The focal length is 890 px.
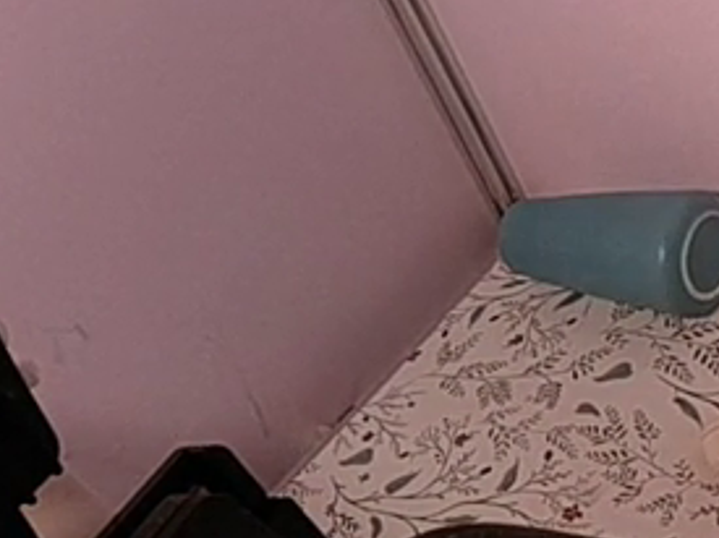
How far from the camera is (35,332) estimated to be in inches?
27.27

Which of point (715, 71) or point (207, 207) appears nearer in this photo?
point (715, 71)

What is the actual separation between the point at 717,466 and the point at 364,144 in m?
0.473

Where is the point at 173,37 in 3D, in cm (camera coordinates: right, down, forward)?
(-16.0, -19.5, 73.5)

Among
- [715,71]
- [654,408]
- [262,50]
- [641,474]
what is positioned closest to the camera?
[641,474]

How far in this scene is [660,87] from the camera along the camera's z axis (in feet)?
2.381

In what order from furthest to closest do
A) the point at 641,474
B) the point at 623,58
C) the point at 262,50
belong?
the point at 262,50, the point at 623,58, the point at 641,474

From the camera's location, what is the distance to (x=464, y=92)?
90.4 centimetres

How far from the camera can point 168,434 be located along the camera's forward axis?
775 millimetres

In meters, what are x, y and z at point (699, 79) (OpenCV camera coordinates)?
(0.282, -0.152, 0.691)

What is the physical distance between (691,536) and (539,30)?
1.548 feet

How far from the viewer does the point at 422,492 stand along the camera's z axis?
0.677m

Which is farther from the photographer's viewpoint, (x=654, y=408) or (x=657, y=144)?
(x=657, y=144)

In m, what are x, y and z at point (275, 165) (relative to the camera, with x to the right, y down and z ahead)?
(-0.076, -0.094, 0.809)

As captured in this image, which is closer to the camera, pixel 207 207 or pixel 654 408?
pixel 654 408

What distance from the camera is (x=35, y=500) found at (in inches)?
5.60

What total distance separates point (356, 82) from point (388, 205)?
0.416ft

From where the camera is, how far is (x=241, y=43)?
2.542 ft

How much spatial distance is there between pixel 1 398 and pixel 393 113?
773 millimetres

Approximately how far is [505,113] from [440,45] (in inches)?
3.81

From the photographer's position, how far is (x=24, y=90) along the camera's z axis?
26.20 inches

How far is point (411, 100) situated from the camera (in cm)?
89.5

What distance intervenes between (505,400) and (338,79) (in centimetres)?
34.4
